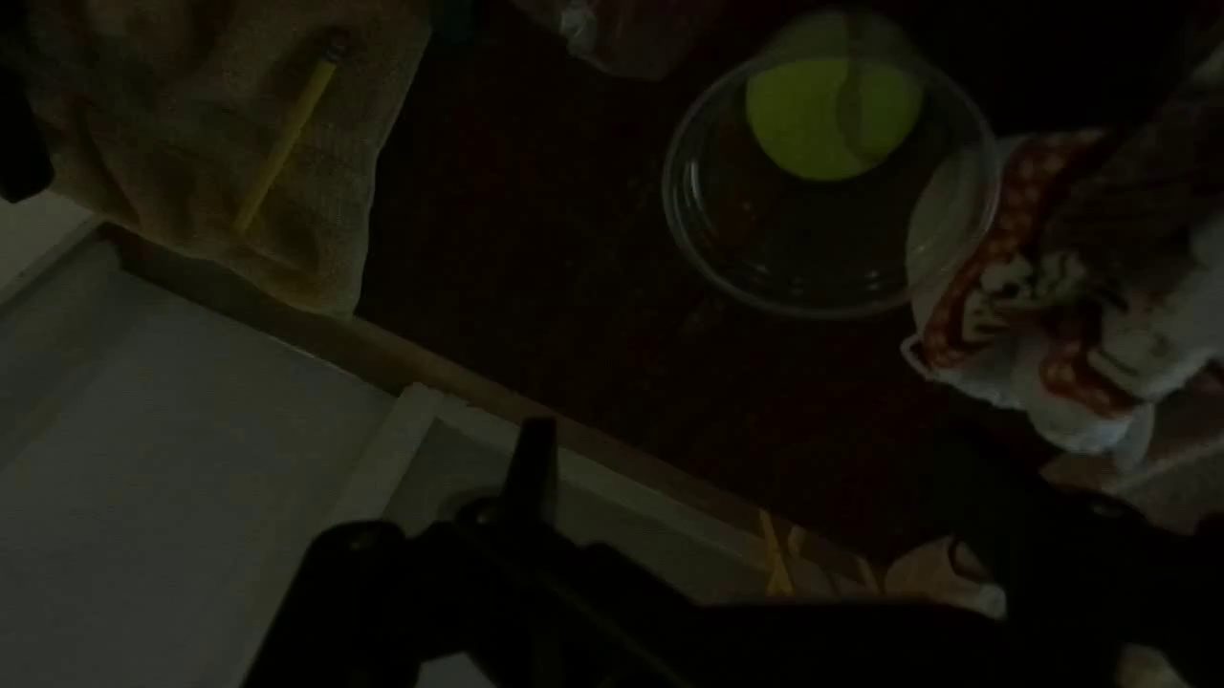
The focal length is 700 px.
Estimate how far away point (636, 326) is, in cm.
43.7
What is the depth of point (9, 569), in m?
1.410
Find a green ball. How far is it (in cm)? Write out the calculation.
Location: (827, 125)
Opposite edges: (746, 118), (917, 118)
Apparent span = 917 - 746 = 171 px
Actual span ≈ 7.1 cm
Distance = focal length * actual span / apparent span = 700 * 7.1 / 171 = 29.1 cm
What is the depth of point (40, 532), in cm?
146.3
